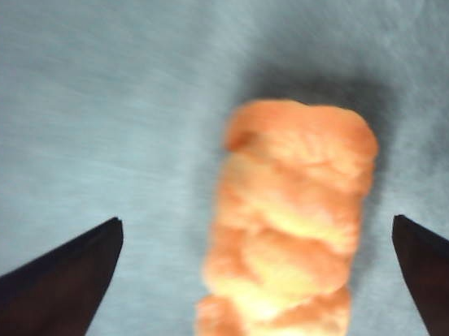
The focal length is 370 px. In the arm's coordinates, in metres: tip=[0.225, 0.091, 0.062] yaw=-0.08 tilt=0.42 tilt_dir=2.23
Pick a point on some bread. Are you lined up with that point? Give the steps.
Bread: at (287, 218)
Spot straight below the gripper: (262, 225)
Offset right in the image ≈ 0.009 m
Offset up in the image ≈ 0.004 m
Image right, in the arm's axes = (cos(yaw), sin(yaw)) = (cos(-0.08), sin(-0.08)) = (0.997, -0.080)
Image up, in the arm's axes = (-sin(yaw), cos(yaw)) = (0.080, 0.997)
Move = offset right · image right + offset up · image up = 0.009 · (0.997, -0.080) + 0.004 · (0.080, 0.997) = (0.009, 0.003) m
New position = tip + move = (0.225, 0.091) + (0.009, 0.003) = (0.234, 0.094) m
Length of the move = √(0.009² + 0.003²) = 0.009 m
Lined up (within 0.02 m)? 0.009 < 0.02, so yes
